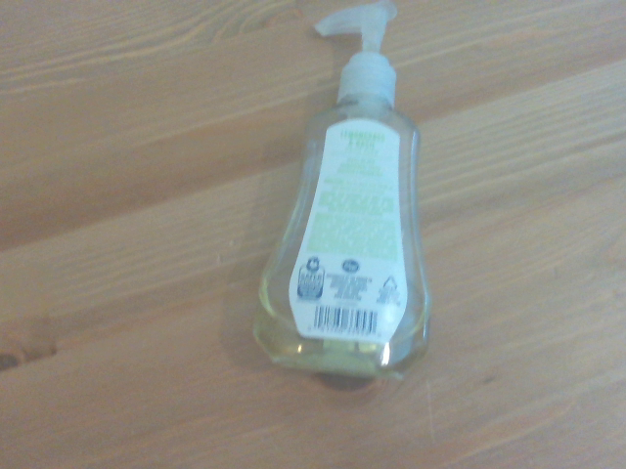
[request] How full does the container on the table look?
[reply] Nearly empty
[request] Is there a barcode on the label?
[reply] Yes, there is a barcode near the bottom of the label.
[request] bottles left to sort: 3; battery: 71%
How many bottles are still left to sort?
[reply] 3 bottles
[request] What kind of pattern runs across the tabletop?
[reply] It has a wood grain pattern with lighter and darker streaks.
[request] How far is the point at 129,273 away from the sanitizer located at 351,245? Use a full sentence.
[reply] The point at 129,273 and the sanitizer located at 351,245 sit about 4.2 inches from each other.
